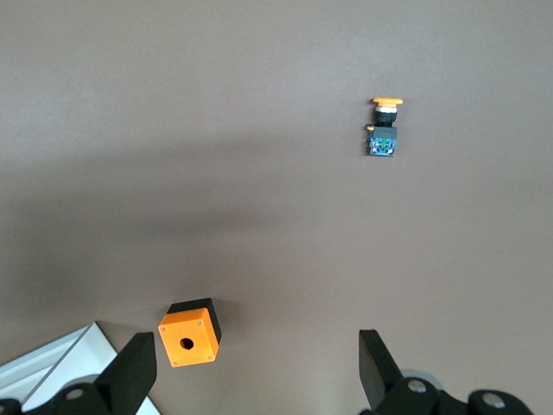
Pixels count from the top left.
Operator: Where along the depth axis is the surface at (228, 175), counting from the camera?
Robot: The surface at (228, 175) sits about 20.7 in away.
Operator: What's the depth to the surface at (351, 161)?
Robot: That's 20.2 in.
Operator: depth of the surface at (326, 361)
Robot: The camera is 24.1 in from the surface at (326, 361).
Operator: Say the depth of the push button switch seen at (381, 127).
Robot: Roughly 18.7 in from the viewpoint.
